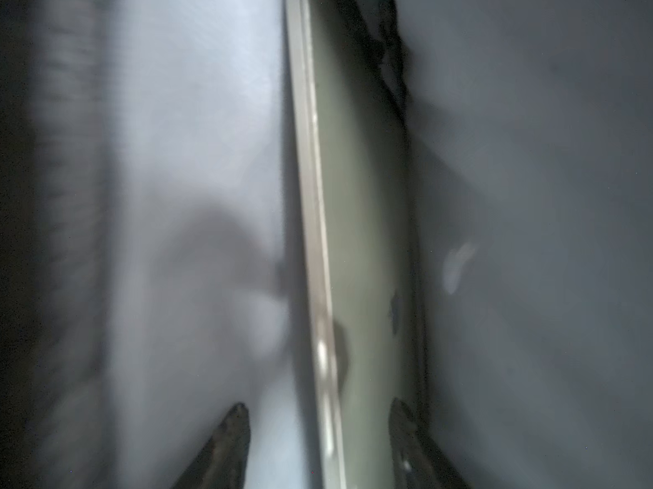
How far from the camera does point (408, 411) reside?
8.5 centimetres

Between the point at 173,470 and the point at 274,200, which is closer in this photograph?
the point at 173,470

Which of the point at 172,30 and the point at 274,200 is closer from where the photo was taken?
the point at 172,30

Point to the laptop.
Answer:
(360, 212)

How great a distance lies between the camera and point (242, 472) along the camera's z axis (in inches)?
3.07

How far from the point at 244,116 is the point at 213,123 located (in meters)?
0.01

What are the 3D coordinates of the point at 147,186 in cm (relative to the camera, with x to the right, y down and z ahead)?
(-4.6, -1.4, 7.1)

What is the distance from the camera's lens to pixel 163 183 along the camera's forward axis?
0.244ft

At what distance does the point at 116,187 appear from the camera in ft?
0.21

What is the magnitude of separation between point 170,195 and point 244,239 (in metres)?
0.03

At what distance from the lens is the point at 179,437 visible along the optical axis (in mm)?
72

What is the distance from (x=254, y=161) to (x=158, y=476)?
9.0 cm

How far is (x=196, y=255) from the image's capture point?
81mm

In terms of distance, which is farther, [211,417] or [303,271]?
[303,271]

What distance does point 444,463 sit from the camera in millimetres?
66

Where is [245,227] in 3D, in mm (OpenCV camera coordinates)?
(-28, -6, 98)

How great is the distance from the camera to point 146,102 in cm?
7.0

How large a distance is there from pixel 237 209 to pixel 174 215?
2.2 centimetres
